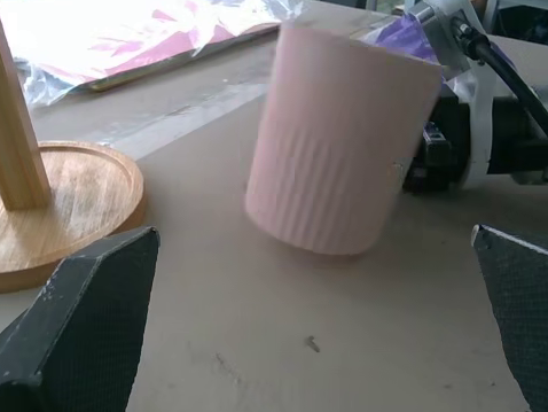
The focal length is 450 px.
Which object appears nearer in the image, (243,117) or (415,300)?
(415,300)

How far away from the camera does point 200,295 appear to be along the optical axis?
0.705ft

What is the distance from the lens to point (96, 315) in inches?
2.76

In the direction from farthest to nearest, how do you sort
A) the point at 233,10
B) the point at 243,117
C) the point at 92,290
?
1. the point at 233,10
2. the point at 243,117
3. the point at 92,290

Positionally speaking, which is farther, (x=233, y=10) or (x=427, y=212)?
(x=233, y=10)

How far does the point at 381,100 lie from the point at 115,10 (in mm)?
483

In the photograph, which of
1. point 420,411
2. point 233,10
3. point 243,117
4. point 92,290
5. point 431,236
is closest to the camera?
point 92,290

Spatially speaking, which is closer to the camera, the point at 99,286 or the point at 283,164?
the point at 99,286

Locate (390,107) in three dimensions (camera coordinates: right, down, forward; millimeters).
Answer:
(49, -41, 189)

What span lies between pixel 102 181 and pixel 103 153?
2.9 cm

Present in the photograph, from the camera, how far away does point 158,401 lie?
0.169 metres

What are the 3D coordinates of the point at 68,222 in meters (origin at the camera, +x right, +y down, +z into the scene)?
(-0.109, 0.009, 0.240)

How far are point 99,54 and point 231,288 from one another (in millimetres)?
332

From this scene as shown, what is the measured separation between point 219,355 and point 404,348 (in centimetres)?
7.9

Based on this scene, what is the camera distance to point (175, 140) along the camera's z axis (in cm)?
34.3

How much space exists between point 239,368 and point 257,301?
3.8cm

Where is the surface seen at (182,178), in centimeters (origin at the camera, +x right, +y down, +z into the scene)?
(-6.0, -1.8, 30.0)

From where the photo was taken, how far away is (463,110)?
25.2 cm

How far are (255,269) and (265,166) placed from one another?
52mm

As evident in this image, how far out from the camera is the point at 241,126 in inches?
14.40

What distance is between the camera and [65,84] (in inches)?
15.75

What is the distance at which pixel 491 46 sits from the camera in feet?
0.731

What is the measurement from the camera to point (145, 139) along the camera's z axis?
343 millimetres
